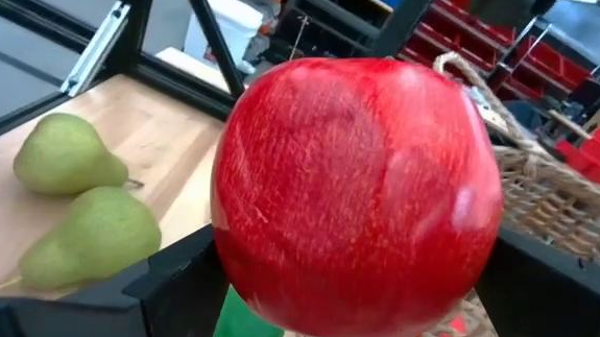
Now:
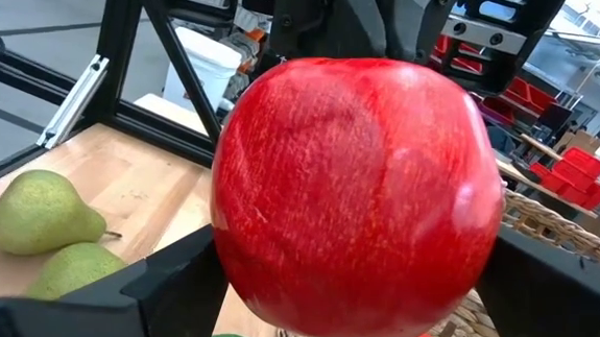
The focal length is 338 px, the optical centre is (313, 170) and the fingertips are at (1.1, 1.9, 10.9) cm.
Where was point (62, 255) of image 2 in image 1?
[87, 196]
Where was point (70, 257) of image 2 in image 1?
[94, 199]
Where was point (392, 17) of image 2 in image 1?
out of view
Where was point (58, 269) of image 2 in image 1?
[83, 210]
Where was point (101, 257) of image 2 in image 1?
[125, 201]
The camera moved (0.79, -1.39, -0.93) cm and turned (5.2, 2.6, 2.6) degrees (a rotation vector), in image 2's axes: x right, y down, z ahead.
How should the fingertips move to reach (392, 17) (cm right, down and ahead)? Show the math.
Match in image 1: out of view, so can't triangulate
Depth ≈ 10.5 cm
Right of the camera = (x - centre x) · depth / focal length = (392 - 313) · 10.5 / 338 = 2.5 cm
Down from the camera = (y - centre y) · depth / focal length = (17 - 170) · 10.5 / 338 = -4.8 cm
Offset = (right, down, depth) - fingertips = (2.5, -4.8, 10.5) - (1.1, 1.9, 10.9) = (1.4, -6.7, -0.4) cm
Between the fingers? no
